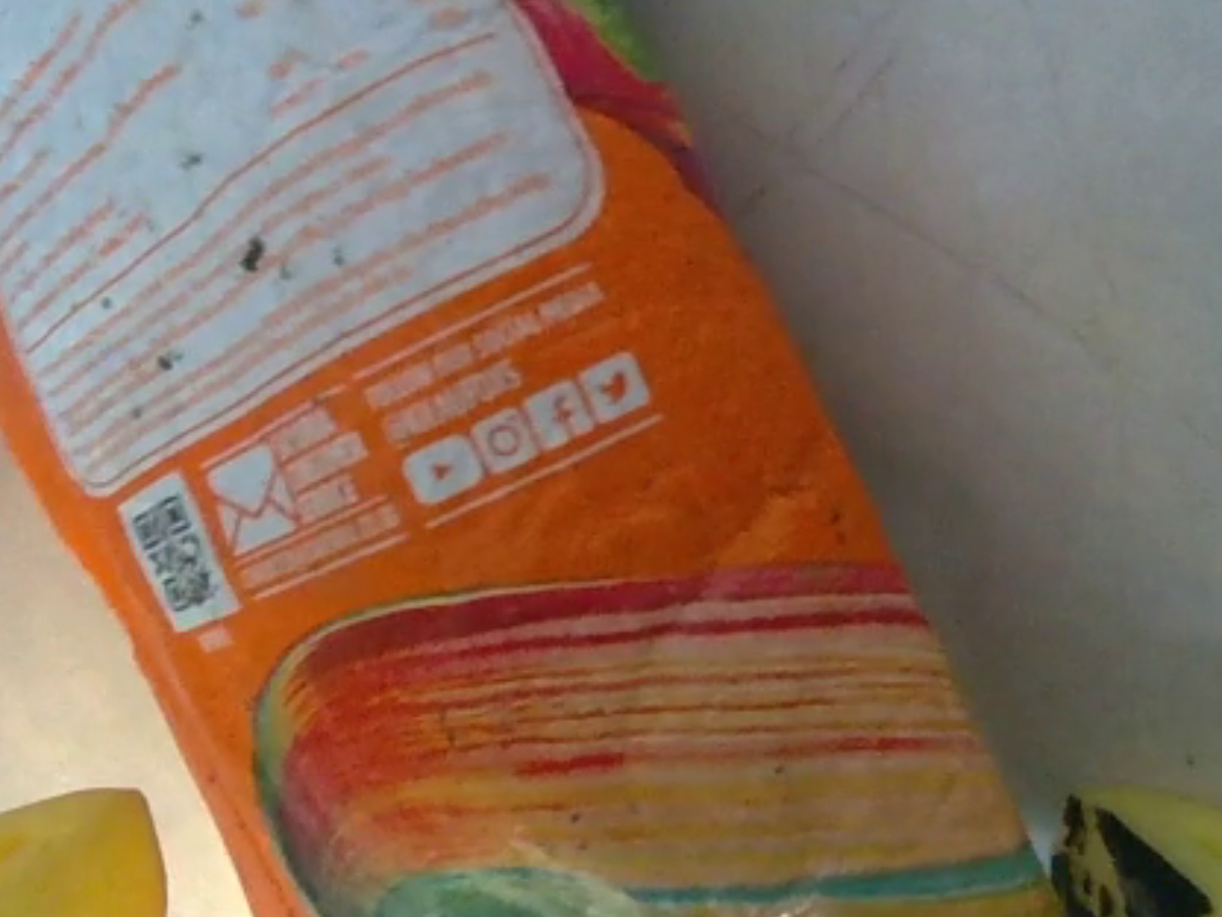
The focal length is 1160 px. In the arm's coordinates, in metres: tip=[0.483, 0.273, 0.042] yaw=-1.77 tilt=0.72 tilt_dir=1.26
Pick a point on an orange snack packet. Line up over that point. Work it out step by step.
Orange snack packet: pixel (424, 439)
Going straight down, the gripper lands at: (604, 848)
Gap right in the picture ≈ -0.005 m
Gap up in the picture ≈ 0.038 m
Picture right, in the arm's axes = (cos(yaw), sin(yaw)) = (cos(-1.77), sin(-1.77)) = (-0.198, -0.980)
Picture up, in the arm's axes = (-sin(yaw), cos(yaw)) = (0.980, -0.198)
Move = gap right * picture right + gap up * picture up = -0.005 * (-0.198, -0.980) + 0.038 * (0.980, -0.198) = (0.038, -0.003) m
New position = tip + move = (0.483, 0.273) + (0.038, -0.003) = (0.521, 0.270) m
Length of the move = sqrt(0.038^2 + (-0.003)^2) = 0.038 m
Lined up before moving (within 0.02 m)? 0.038 >= 0.02, so no
